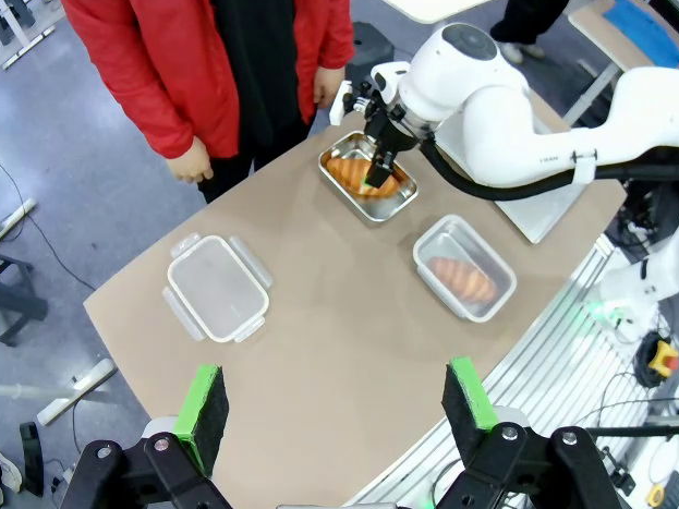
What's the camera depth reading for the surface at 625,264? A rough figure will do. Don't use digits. Three feet.
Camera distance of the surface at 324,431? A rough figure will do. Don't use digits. Two feet.
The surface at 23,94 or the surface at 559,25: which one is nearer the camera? The surface at 23,94.
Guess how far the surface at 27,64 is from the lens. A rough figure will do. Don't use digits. Six feet.
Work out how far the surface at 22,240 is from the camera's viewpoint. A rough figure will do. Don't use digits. Five feet.
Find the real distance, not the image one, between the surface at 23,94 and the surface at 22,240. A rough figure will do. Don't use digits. Four feet.
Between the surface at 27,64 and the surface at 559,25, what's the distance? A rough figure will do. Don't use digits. Thirteen feet.
